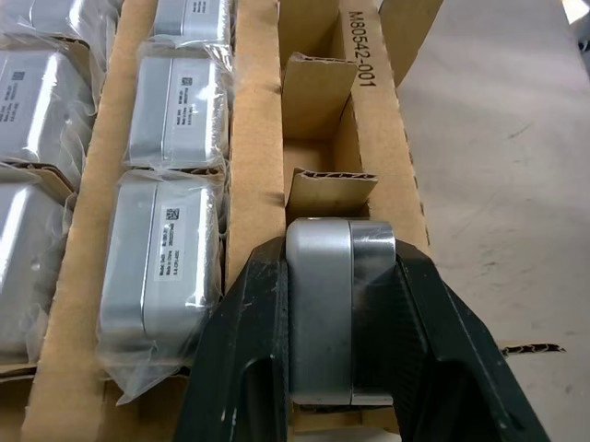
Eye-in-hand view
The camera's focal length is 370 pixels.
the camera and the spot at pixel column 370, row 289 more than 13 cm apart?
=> No
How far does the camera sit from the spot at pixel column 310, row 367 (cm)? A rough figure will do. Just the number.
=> 8
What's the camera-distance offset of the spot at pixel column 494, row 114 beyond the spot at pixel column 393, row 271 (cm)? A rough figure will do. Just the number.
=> 12
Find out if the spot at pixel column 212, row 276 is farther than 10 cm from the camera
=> No
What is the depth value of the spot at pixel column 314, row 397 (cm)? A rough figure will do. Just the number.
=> 8
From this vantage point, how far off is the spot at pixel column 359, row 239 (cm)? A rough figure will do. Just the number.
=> 8
